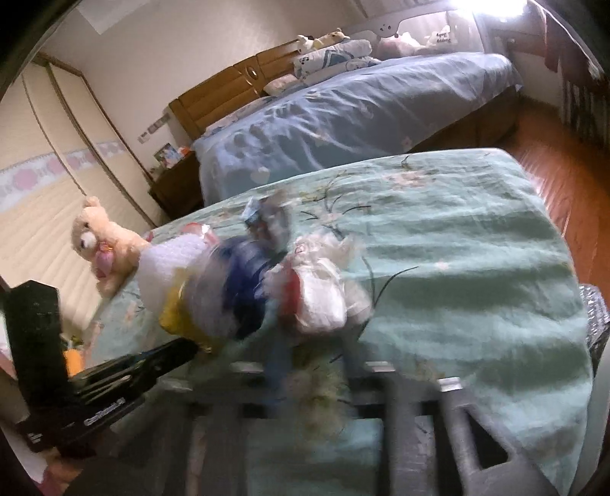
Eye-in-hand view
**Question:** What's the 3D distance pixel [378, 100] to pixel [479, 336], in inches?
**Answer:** approximately 22.3 inches

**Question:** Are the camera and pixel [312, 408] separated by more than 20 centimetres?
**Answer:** nope

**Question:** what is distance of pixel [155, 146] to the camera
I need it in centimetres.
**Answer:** approximately 173.9 centimetres

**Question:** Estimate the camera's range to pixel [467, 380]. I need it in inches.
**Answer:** approximately 3.3 inches

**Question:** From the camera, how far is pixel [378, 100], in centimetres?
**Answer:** approximately 45.5 centimetres

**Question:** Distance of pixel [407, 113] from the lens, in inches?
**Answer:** approximately 19.2 inches

